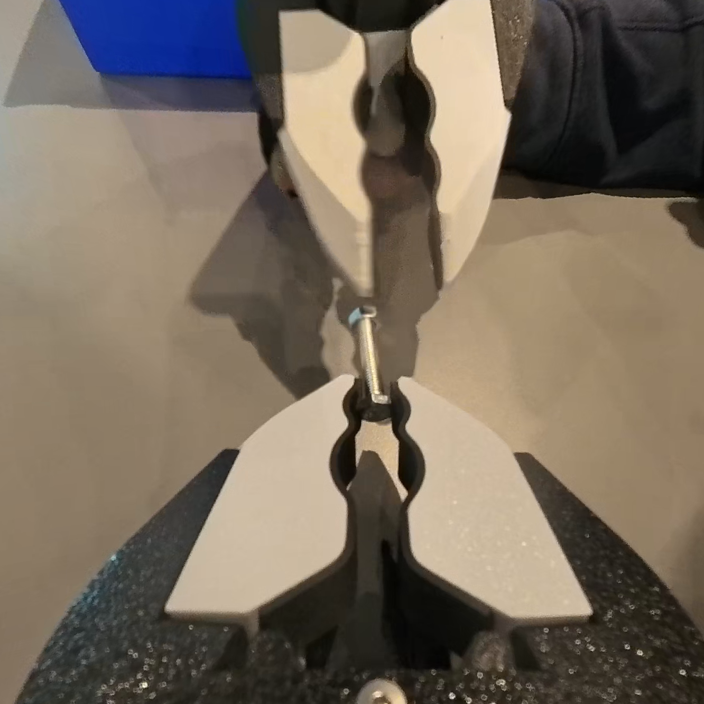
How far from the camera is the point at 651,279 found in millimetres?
222

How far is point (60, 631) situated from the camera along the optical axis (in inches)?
2.30

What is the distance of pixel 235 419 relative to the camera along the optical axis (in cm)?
16.8

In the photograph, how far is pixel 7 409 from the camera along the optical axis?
16.7 cm

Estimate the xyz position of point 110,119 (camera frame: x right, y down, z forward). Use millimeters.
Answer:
(-138, -130, 280)

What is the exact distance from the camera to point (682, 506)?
0.493 feet

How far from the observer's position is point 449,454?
9.2 cm

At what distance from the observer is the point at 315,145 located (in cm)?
14.1

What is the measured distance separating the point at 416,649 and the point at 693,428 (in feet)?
0.488

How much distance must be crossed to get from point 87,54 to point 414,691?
36.7 centimetres

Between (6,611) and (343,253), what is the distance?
0.150 meters

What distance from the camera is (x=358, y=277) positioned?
0.135 metres

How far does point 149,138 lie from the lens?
0.888 ft

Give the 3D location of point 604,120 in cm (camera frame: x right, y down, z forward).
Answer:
(13.7, -12.0, 24.1)

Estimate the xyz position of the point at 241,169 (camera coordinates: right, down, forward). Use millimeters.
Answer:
(-60, -98, 259)
